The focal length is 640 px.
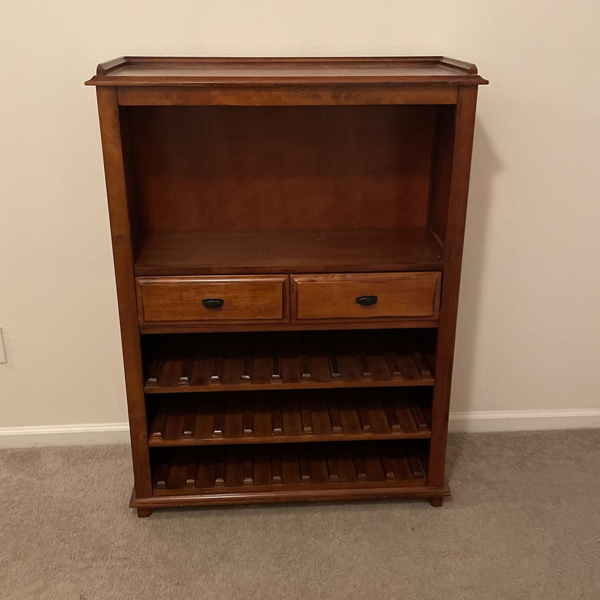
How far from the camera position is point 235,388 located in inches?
63.1

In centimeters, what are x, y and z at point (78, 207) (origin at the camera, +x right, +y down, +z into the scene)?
(-60, -25, 174)

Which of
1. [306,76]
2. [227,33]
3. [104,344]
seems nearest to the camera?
[306,76]

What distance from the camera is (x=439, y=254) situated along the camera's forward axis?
1.54 metres

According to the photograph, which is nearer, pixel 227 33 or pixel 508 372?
pixel 227 33

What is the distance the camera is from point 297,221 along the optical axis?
1725 millimetres

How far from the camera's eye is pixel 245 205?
170 cm

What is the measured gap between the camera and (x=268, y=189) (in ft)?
5.55

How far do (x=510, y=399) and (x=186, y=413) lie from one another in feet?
3.44

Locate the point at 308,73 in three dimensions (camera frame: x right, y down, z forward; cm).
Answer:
(2, -51, 144)

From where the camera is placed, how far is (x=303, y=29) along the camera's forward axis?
161 cm

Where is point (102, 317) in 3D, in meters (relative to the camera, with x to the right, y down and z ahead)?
(-0.58, 0.05, 1.87)

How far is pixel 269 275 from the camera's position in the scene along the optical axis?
4.86ft

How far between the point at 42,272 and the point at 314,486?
0.97 m

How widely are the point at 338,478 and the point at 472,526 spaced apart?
38 centimetres

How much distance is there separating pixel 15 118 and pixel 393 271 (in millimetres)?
1043

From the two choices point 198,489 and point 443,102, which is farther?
point 198,489

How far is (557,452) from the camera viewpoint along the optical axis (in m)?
1.99

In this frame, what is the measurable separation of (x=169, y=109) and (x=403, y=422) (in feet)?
3.33

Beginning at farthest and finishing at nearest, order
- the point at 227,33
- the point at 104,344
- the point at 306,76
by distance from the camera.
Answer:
the point at 104,344, the point at 227,33, the point at 306,76

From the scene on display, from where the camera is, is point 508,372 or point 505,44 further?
point 508,372

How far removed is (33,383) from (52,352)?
13cm

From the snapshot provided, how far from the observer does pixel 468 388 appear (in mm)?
2043
